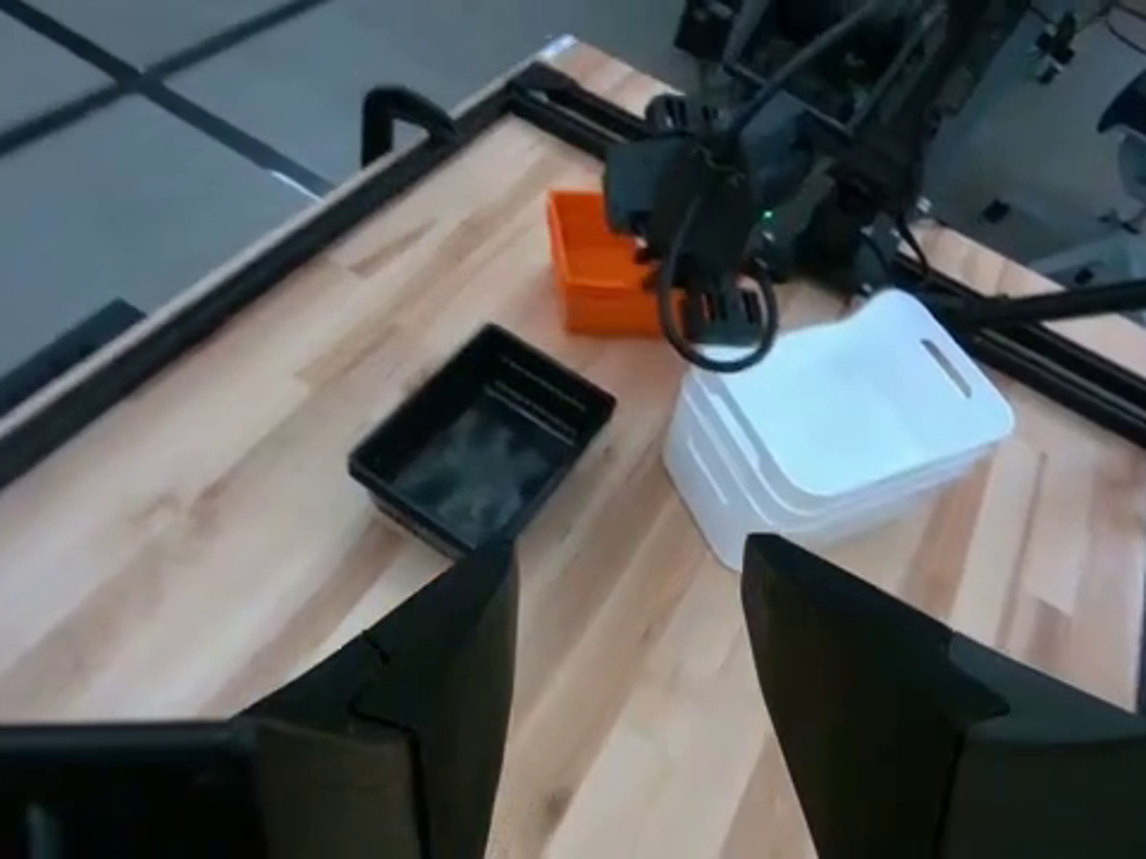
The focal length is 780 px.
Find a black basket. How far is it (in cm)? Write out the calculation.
Pixel: (469, 454)
Edges: (418, 391), (549, 495)
Span in pixels = √((549 − 418)² + (495 − 391)²) = 167 px
Physical span ≈ 12.0 cm
Depth = focal length × physical span ÷ span in pixels = 780 × 12.0 ÷ 167 = 56.0 cm
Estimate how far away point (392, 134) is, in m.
0.78
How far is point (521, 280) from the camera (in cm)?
69.4
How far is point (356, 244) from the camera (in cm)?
67.8
